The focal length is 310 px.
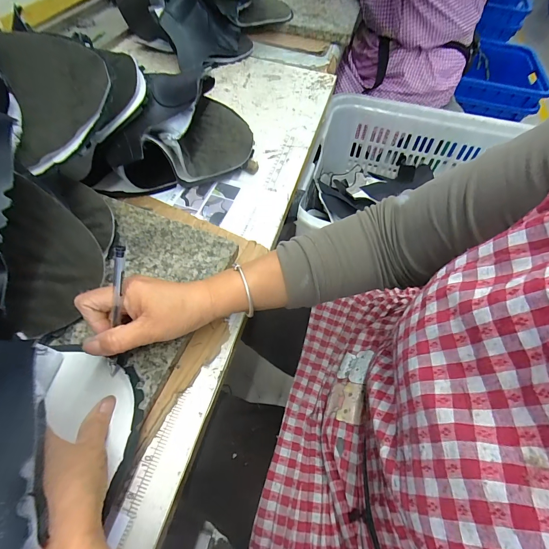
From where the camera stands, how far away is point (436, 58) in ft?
3.080

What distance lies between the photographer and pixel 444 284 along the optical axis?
0.230 meters

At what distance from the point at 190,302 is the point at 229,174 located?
290 mm

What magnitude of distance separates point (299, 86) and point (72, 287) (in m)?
0.648

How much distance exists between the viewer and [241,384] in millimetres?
1053

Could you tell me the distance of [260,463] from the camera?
1.226 feet

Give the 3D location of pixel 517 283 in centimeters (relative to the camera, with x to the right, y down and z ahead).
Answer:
(13.7, 0.5, 18.1)

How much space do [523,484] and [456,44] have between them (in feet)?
4.015

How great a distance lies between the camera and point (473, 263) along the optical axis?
219 mm

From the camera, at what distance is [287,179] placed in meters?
0.536

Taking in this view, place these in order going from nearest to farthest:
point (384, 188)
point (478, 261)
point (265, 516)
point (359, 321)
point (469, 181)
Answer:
point (478, 261)
point (469, 181)
point (265, 516)
point (359, 321)
point (384, 188)

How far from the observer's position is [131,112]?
42.8 cm

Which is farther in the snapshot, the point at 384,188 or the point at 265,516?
the point at 384,188

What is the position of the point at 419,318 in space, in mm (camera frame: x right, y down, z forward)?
(109, 33, 239)

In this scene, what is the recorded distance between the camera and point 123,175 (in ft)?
1.531

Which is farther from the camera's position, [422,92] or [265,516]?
[422,92]

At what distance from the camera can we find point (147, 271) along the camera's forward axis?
15.21 inches

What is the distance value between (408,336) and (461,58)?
1.115 metres

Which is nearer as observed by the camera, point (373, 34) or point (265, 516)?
point (265, 516)

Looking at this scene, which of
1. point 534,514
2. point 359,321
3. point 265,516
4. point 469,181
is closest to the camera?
point 534,514

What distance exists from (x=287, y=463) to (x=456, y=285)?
0.949 feet

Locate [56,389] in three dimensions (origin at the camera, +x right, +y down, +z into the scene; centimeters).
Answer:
(-21.3, 11.2, 30.2)

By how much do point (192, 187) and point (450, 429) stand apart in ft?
1.508
